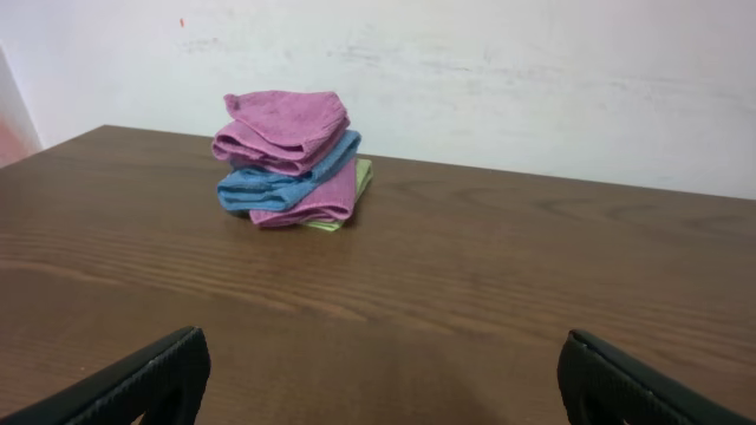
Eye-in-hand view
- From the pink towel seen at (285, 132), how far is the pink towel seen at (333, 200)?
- 0.087 meters
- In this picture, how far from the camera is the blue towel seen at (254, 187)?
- 0.399 meters
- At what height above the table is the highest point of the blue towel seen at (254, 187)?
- 0.069 meters
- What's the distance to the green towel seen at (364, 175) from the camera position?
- 0.512 meters
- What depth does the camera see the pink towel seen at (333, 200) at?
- 0.407 meters
